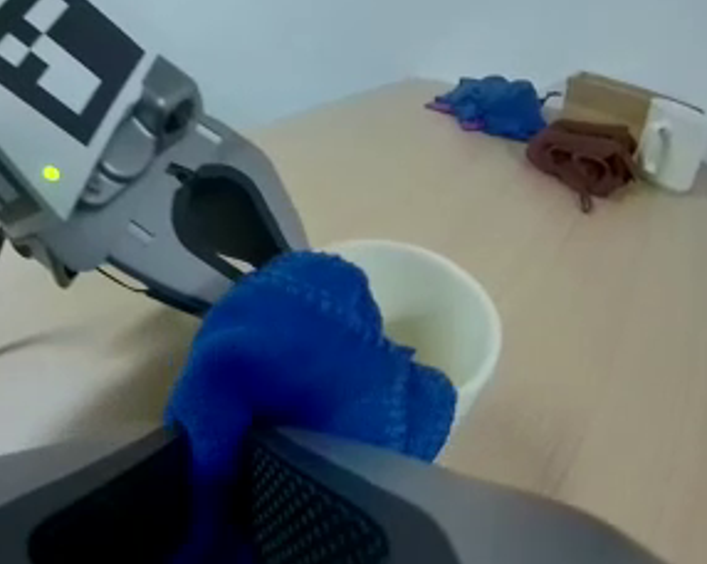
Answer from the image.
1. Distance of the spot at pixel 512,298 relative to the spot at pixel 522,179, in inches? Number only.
8.6
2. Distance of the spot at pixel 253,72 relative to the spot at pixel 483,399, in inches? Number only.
52.6
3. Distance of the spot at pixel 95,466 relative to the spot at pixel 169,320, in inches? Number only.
7.5
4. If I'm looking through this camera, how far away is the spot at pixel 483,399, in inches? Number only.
8.9
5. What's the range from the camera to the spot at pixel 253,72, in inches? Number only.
47.1
